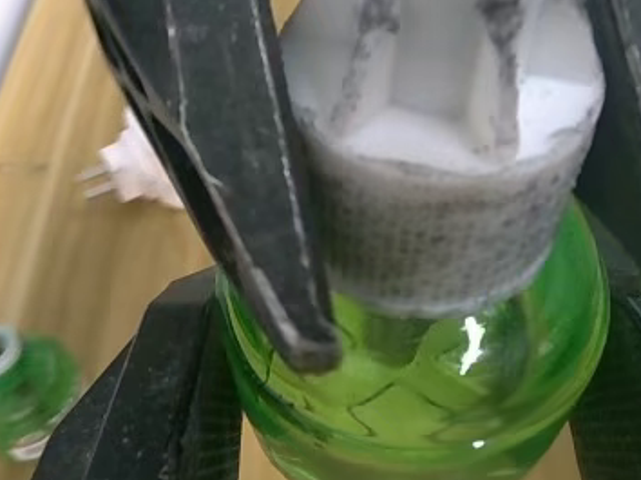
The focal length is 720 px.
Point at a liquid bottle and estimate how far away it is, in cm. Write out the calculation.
Location: (422, 386)
Opposite edges: (247, 415), (604, 345)
Size in pixels = √((604 - 247)² + (415 - 345)²) = 364 px
Physical size ≈ 3.7 cm
Depth = focal length × physical size / size in pixels = 720 × 3.7 / 364 = 7.3 cm
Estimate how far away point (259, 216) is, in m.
0.057
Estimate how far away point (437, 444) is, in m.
0.067
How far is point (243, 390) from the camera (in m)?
0.074
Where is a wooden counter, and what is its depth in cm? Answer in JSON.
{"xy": [35, 232], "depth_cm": 36.3}
